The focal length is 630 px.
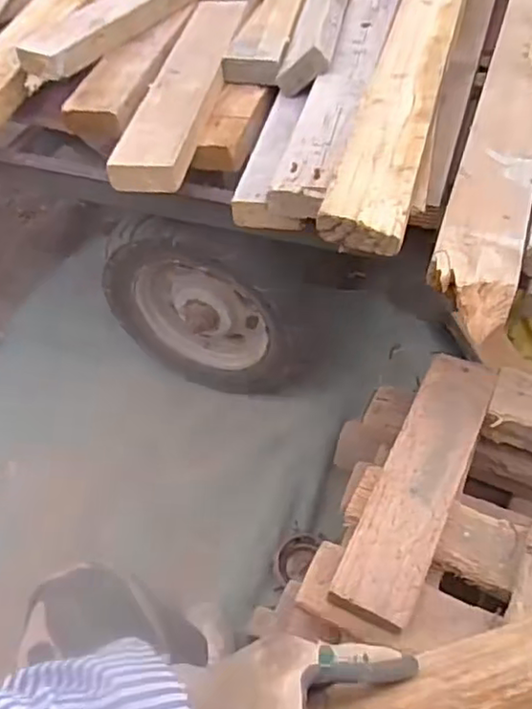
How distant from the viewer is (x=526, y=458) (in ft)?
2.761

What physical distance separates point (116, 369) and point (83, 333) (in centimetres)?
12.2

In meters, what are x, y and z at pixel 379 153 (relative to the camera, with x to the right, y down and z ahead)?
(0.127, -0.223, 0.708)

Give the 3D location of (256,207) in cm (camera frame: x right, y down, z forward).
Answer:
(-1.1, -18.4, 80.1)

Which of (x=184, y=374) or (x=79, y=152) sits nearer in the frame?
(x=79, y=152)

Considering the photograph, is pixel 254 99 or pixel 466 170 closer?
pixel 466 170

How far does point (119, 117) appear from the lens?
888 millimetres

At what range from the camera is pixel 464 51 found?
1.029 m

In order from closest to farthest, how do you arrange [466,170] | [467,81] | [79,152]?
[466,170] → [467,81] → [79,152]

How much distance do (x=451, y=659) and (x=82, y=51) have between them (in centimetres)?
95.6

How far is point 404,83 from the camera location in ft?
2.645

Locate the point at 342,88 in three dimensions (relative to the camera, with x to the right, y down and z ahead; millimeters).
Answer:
(107, -368, 891)

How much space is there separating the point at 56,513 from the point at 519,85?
102.7 centimetres

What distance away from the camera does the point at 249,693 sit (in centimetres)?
35.9

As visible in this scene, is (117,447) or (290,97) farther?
(117,447)

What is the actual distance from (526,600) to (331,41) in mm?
784

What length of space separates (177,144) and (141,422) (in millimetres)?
603

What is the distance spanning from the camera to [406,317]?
1.345 meters

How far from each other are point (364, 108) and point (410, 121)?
0.057 meters

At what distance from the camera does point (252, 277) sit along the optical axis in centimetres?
104.2

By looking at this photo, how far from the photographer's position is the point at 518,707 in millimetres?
386

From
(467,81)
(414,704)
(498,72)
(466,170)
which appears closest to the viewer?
(414,704)

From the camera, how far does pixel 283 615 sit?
2.440 feet
